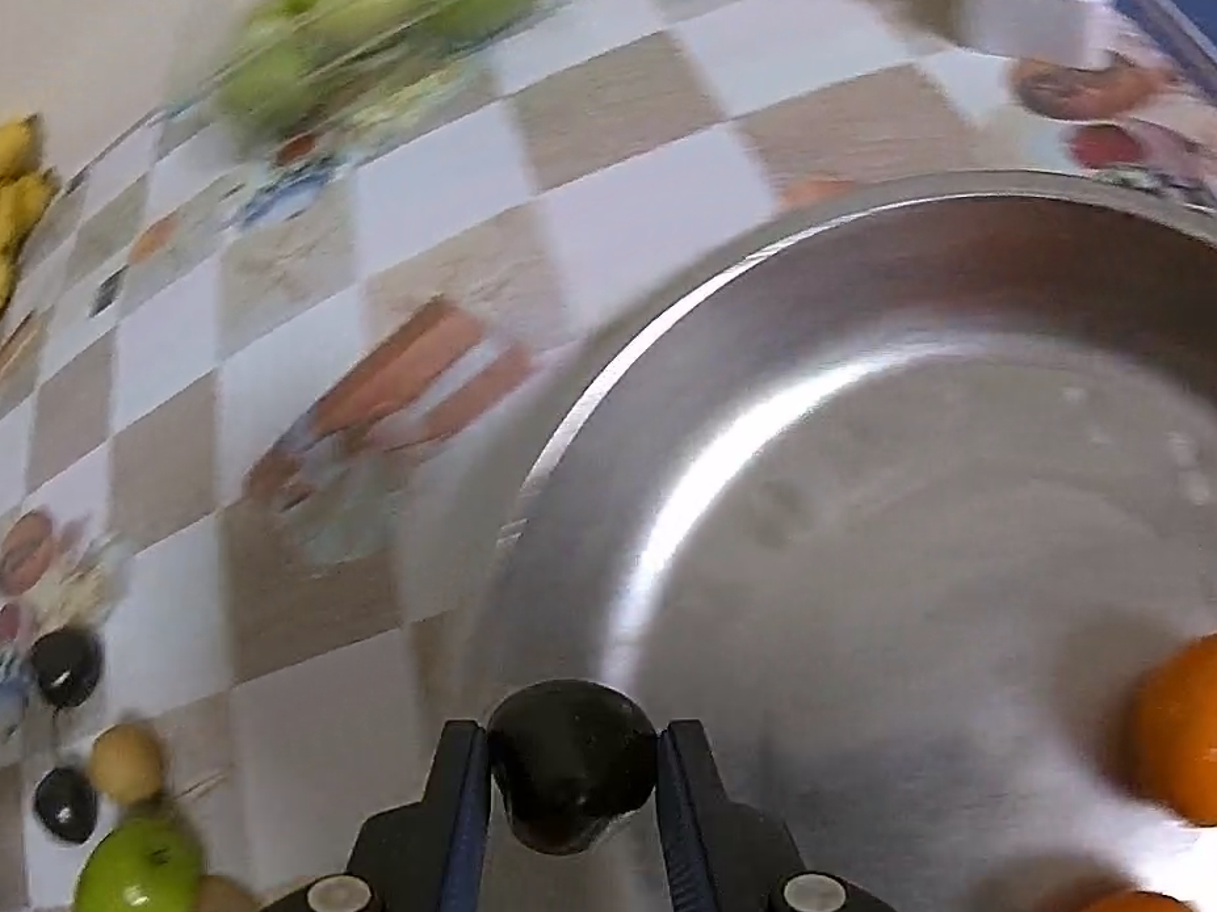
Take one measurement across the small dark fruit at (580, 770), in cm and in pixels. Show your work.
Actual span ≈ 2.5 cm
Endpoints: (550, 680), (602, 834)
Span in pixels = √((602 - 550)² + (834 - 680)²) = 163 px
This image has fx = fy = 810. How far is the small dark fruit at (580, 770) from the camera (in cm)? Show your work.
Depth = focal length · actual span / span in pixels = 810 · 2.5 / 163 = 12.4 cm
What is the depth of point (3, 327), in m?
0.394
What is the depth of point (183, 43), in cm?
29.6
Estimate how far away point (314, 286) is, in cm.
26.6
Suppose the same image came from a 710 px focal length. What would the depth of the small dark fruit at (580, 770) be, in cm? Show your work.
Depth = focal length · actual span / span in pixels = 710 · 2.5 / 163 = 10.9 cm
